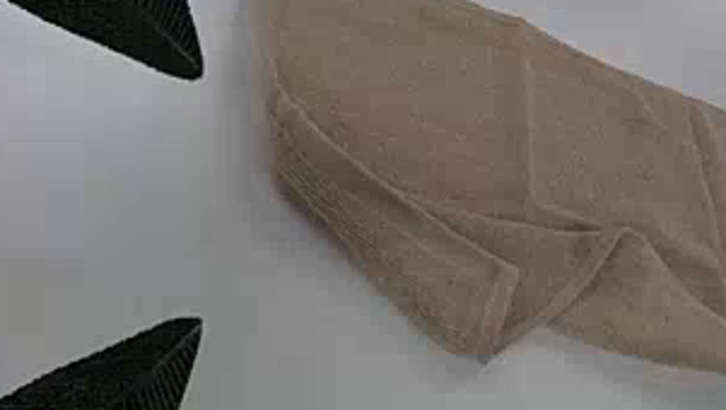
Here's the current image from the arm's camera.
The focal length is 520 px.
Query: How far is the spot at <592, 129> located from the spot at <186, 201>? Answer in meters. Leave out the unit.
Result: 0.295
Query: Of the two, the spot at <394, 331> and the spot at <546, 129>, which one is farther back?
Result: spot at <546, 129>
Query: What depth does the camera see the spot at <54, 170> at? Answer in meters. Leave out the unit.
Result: 0.245
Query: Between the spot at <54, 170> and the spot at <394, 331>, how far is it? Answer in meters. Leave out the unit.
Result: 0.178
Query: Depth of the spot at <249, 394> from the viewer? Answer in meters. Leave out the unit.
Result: 0.240
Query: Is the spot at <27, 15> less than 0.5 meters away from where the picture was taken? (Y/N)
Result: Y
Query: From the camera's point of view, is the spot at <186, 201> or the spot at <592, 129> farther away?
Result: spot at <592, 129>
